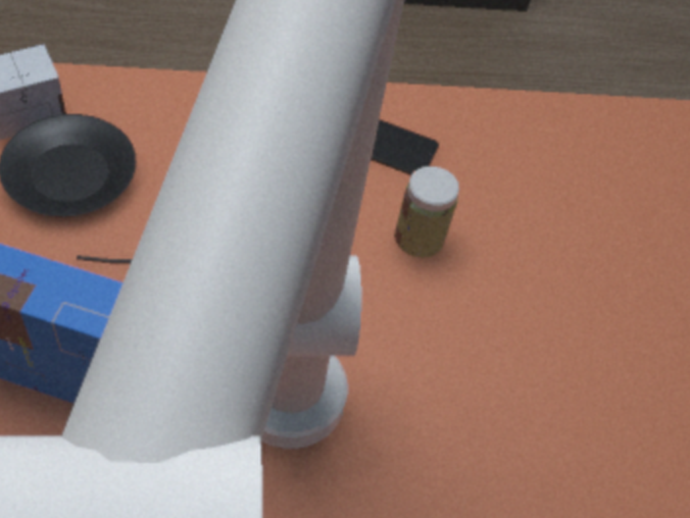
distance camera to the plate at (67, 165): 112.7cm.
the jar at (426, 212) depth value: 103.5cm.
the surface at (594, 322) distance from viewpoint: 107.5cm.
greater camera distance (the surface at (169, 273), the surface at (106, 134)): The surface at (106, 134).
